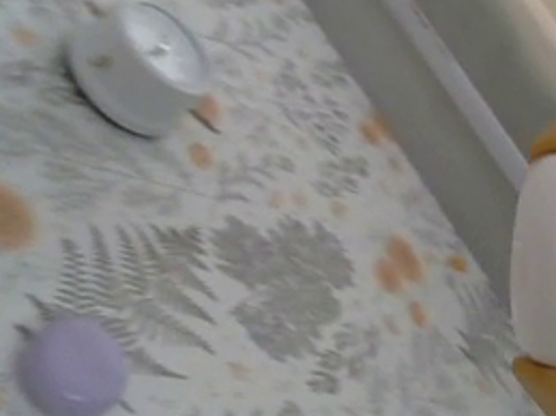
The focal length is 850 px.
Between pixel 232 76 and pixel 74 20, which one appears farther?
pixel 232 76

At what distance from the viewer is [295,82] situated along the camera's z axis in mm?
748

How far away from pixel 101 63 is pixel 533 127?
508 mm

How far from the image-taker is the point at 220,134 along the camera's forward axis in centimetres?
62.2

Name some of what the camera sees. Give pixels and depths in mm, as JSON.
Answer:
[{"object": "purple rounded case", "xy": [71, 365], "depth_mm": 400}]

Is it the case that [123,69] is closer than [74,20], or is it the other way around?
[123,69]

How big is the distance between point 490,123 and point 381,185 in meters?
0.200

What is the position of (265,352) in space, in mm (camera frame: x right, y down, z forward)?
(-7, 88, 526)

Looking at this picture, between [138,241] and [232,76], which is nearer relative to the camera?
[138,241]

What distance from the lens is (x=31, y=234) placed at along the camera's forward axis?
1.485 ft

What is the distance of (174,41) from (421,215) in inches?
12.39

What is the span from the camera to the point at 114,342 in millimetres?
425

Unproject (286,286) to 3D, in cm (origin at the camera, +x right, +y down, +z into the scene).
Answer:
(0.7, 5.3, 57.8)

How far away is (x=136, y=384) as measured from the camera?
0.446 metres

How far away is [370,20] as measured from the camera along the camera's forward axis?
3.065 ft

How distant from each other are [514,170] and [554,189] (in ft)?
2.378

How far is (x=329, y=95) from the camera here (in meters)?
0.784

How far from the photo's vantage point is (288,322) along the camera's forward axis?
22.01 inches
